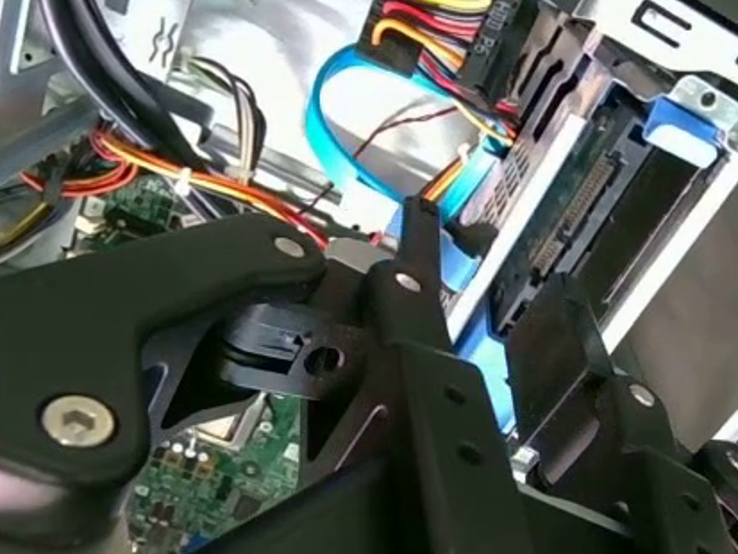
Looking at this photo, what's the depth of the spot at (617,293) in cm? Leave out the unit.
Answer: 18.5
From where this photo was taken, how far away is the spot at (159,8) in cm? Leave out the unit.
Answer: 25.6
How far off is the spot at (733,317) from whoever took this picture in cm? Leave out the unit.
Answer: 23.9
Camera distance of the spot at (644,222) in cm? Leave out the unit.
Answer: 17.5
